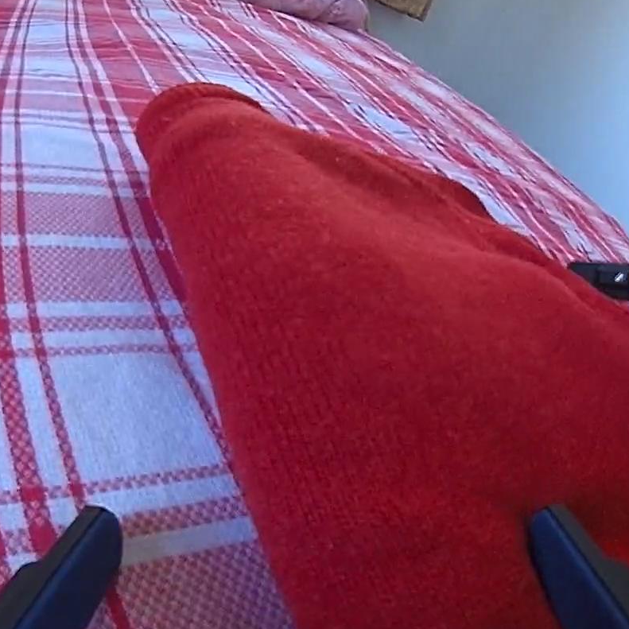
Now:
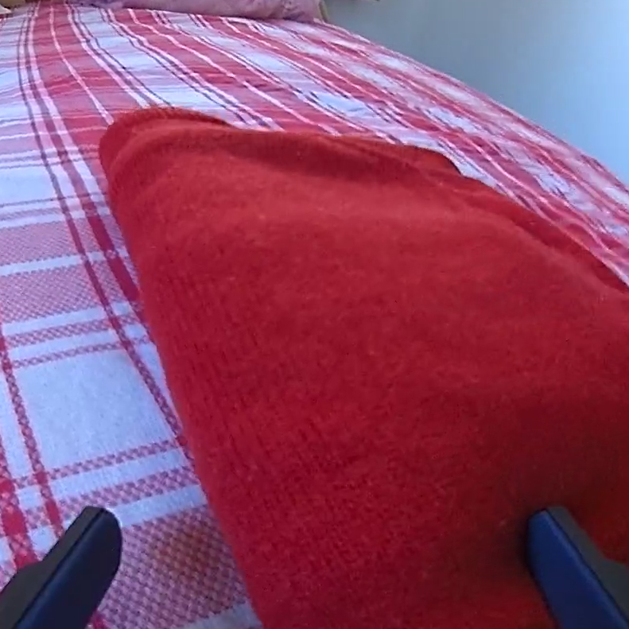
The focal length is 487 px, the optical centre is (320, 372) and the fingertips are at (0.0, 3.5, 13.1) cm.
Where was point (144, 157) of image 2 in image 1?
[194, 137]
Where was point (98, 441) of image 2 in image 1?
[142, 456]
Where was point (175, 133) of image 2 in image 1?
[225, 117]
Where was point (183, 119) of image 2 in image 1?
[232, 102]
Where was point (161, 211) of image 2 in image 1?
[210, 198]
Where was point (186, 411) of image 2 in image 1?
[235, 431]
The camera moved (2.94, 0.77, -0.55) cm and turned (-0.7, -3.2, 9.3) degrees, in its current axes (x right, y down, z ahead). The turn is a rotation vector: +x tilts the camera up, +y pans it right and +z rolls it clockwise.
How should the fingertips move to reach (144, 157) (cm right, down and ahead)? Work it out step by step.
Match in image 1: (194, 137)
Lens distortion: too large to triangulate
Estimated depth ≈ 18.0 cm
Right of the camera ≈ -7.4 cm
Down from the camera ≈ -9.0 cm
Offset = (right, down, depth) - fingertips = (-7.4, -9.0, 18.0) - (0.0, 3.5, 13.1) = (-7.4, -12.5, 4.9) cm
If I closed now, would that point be between the fingertips? no
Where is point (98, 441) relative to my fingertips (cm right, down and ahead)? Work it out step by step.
Match in image 1: (142, 456)
Lens distortion: too large to triangulate
Estimated depth ≈ 13.6 cm
Right of the camera ≈ -6.8 cm
Down from the camera ≈ 2.1 cm
Offset = (right, down, depth) - fingertips = (-6.8, 2.1, 13.6) - (0.0, 3.5, 13.1) = (-6.8, -1.4, 0.5) cm
If I closed now, would that point be between the fingertips? no
